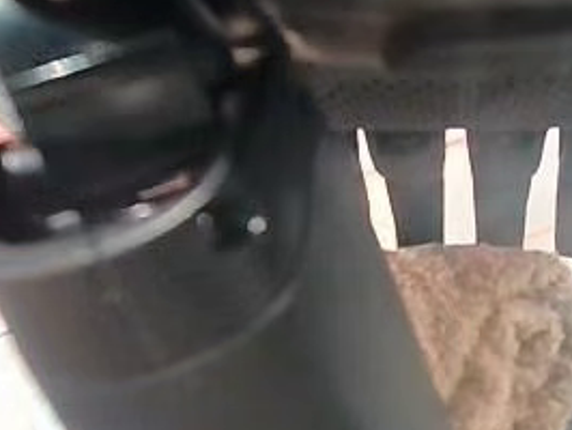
How far is the surface at (351, 418) from where the picture was taken? Answer: about 6.8 cm
What's the depth of the surface at (323, 209) in this frame? Answer: about 6.7 cm
Calculate the distance from the surface at (231, 287) to the surface at (351, 418). Answer: about 2.0 cm
Distance of the surface at (370, 370) relative to the surface at (138, 1)? Answer: about 4.1 cm
How far into the scene is the surface at (370, 370), counting from the camera? Answer: about 7.1 cm
